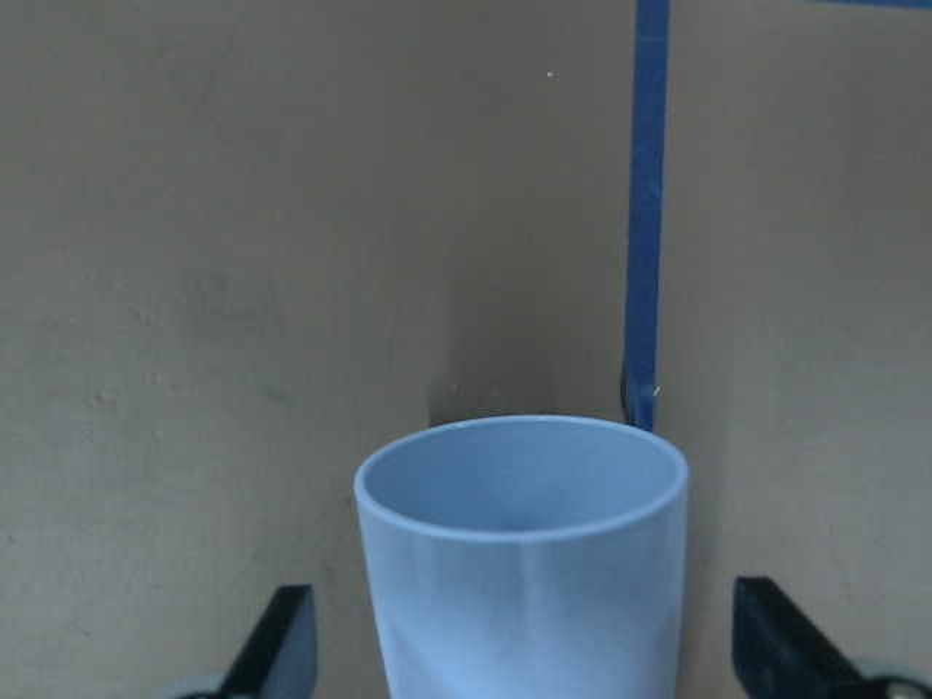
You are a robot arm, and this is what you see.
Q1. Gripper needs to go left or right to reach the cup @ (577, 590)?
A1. Right

